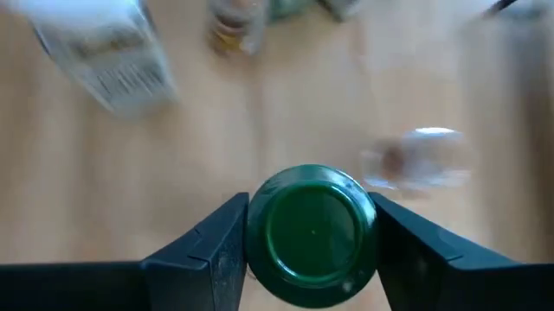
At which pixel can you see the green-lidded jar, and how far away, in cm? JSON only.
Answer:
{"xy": [312, 232], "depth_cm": 8.5}

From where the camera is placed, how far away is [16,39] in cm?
18.0

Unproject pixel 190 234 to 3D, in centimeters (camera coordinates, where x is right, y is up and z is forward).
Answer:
(-2.3, -2.0, 7.0)

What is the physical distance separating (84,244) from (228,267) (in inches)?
6.04

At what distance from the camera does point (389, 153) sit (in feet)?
0.65

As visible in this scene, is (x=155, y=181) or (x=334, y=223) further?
(x=155, y=181)

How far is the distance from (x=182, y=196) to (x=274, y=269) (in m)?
0.13

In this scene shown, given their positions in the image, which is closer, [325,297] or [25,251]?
[325,297]

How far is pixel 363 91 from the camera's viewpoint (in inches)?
9.65

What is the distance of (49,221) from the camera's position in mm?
171

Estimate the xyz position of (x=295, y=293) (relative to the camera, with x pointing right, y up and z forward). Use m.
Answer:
(0.004, -0.042, 0.084)

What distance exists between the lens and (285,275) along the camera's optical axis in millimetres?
83

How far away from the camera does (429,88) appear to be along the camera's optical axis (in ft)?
0.87

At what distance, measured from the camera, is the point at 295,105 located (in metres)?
0.23

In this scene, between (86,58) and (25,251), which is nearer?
(86,58)

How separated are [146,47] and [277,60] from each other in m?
0.12

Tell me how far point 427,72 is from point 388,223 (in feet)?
0.78

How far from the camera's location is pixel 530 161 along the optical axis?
0.29 m
